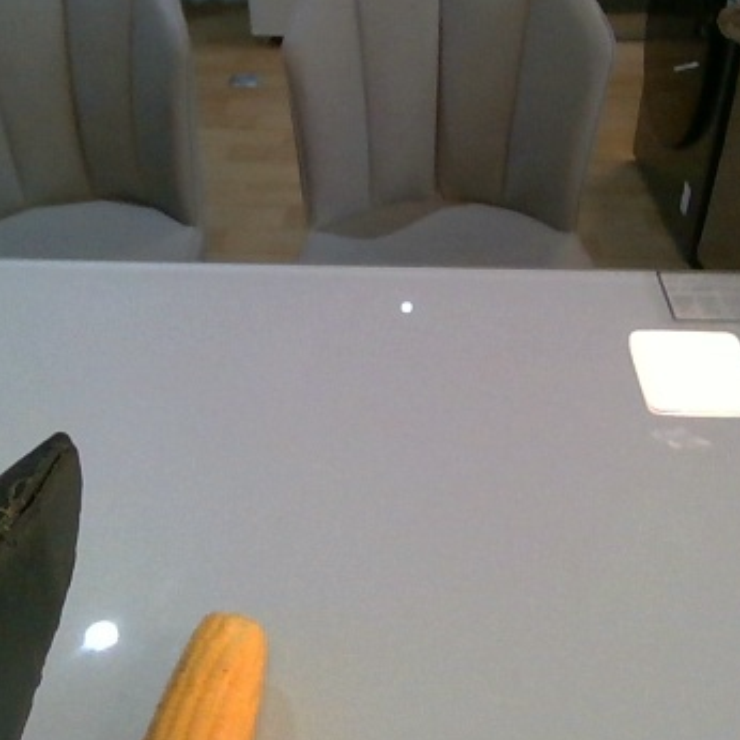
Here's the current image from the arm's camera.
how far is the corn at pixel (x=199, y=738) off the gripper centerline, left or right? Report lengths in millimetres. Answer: Left 77 millimetres.
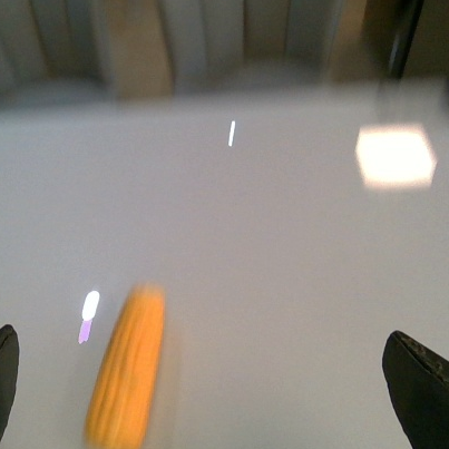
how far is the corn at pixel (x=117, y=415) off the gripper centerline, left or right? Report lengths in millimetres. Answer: Left 45 millimetres.
